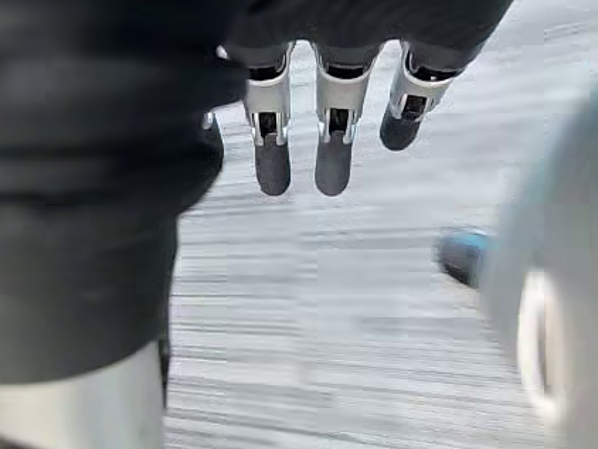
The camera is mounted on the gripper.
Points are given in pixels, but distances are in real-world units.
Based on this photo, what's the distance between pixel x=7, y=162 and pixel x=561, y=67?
0.585 m
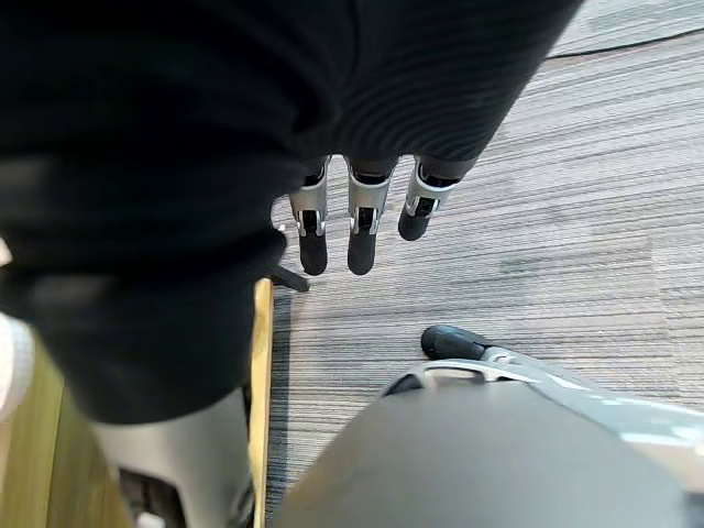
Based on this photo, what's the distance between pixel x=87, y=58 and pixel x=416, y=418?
0.122 m
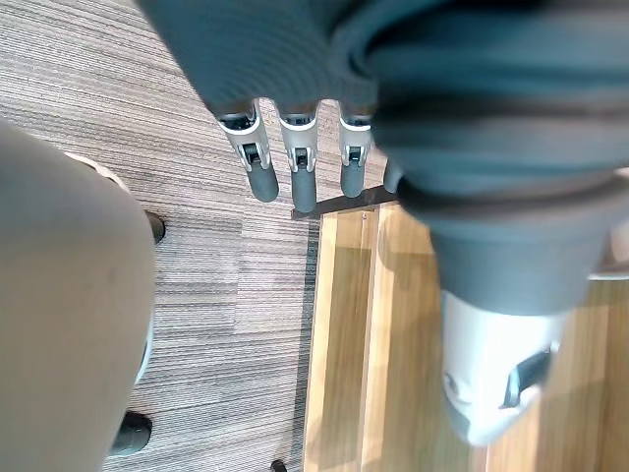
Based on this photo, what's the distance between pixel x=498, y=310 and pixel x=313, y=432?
0.581 m
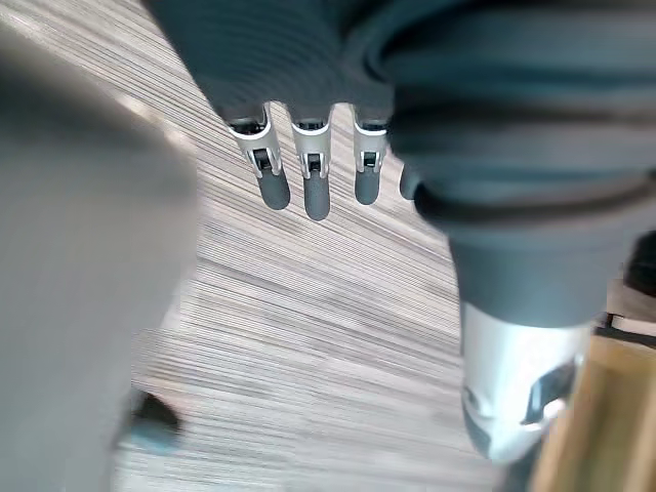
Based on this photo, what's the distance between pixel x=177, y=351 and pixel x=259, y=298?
0.148 m
